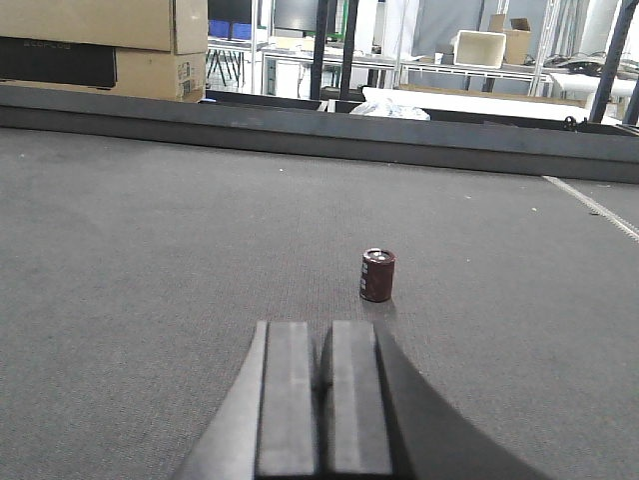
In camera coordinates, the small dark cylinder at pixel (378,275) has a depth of 17.4 inches.
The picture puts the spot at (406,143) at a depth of 37.1 inches.
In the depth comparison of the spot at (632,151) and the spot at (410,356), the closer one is the spot at (410,356).
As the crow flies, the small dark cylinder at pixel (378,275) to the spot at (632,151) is 30.3 inches.
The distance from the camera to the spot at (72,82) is 36.2 inches.
